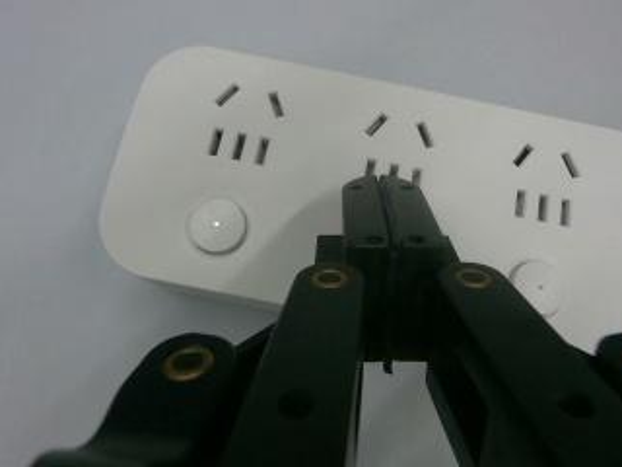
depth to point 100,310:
5 inches.
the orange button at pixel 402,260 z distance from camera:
No orange button visible.
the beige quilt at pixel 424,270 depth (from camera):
Not in view.
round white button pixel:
218,226
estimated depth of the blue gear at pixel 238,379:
No blue gear visible.
